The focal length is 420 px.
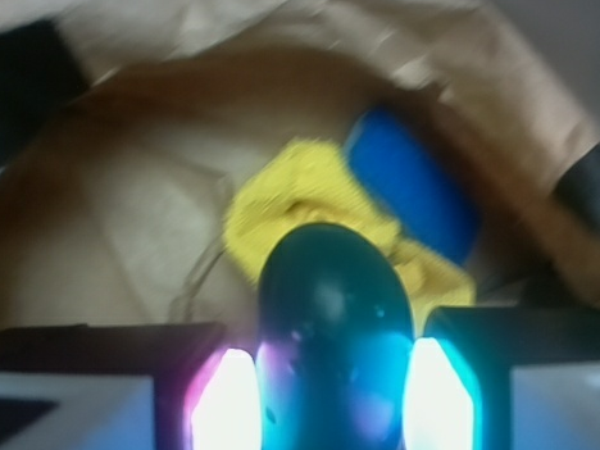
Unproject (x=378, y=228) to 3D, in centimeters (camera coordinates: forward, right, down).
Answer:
(16.4, 3.0, 0.2)

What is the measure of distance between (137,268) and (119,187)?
34 millimetres

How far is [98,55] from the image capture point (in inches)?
3.79

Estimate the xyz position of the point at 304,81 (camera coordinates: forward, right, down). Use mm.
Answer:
(170, 2, -59)

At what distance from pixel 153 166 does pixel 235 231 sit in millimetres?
56

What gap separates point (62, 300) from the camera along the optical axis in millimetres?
170

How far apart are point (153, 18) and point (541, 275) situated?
180mm

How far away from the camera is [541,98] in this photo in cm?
10.3

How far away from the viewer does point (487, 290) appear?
0.186m

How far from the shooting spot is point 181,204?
17.9cm

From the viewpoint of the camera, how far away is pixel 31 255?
17.0 centimetres

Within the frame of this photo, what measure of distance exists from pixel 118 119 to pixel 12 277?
0.253 feet

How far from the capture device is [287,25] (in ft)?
0.345

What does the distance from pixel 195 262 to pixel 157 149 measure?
1.98 inches

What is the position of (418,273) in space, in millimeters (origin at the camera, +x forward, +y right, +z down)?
(156, 44, 18)

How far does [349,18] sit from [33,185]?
0.144 metres

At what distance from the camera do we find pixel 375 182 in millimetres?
159

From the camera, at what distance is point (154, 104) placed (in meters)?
0.177
